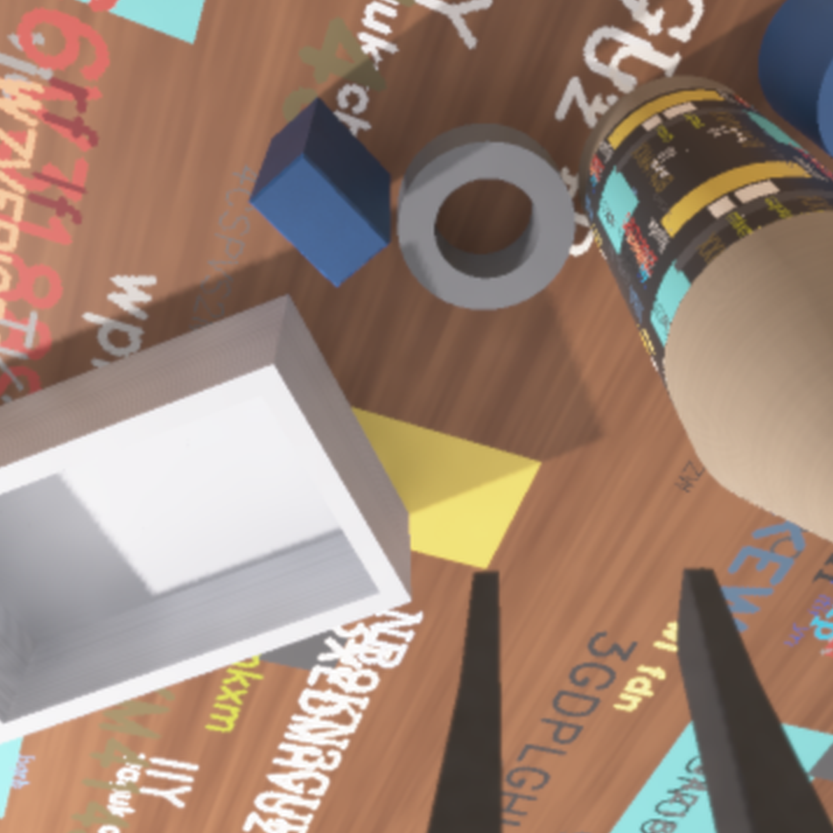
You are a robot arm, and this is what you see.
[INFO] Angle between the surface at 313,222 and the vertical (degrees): 90°
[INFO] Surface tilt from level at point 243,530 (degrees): 0°
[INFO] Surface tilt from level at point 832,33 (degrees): 89°
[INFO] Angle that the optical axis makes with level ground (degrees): 57°
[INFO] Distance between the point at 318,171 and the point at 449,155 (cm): 5.0 centimeters
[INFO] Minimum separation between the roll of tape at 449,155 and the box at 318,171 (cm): 0.4 centimeters
